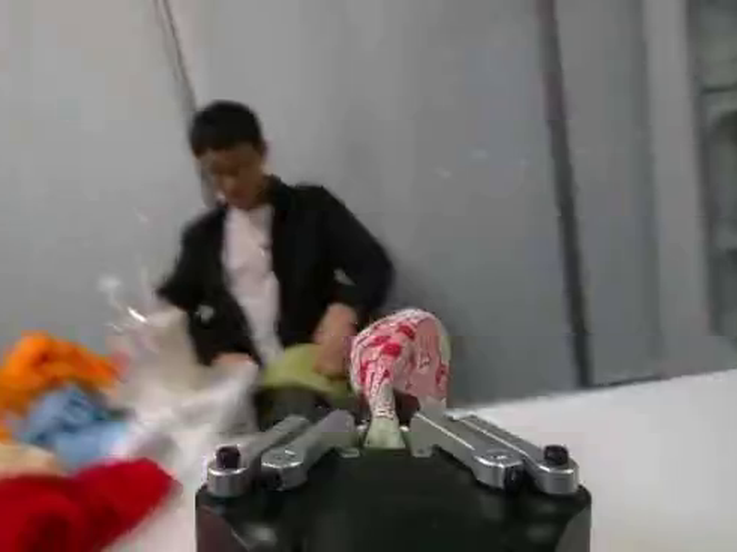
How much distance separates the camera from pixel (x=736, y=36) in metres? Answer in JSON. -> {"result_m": 1.24}
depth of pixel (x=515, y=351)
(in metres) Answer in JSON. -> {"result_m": 1.90}
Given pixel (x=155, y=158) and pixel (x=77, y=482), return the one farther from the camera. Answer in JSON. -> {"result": "pixel (x=155, y=158)"}
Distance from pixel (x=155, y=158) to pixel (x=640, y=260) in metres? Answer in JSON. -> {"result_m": 1.76}
